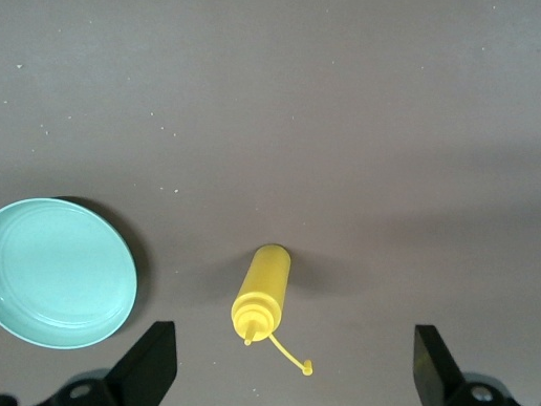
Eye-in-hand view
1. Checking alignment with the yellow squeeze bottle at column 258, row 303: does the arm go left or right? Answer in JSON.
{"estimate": "left"}
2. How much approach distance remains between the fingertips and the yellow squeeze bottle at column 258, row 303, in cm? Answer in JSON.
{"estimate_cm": 20}
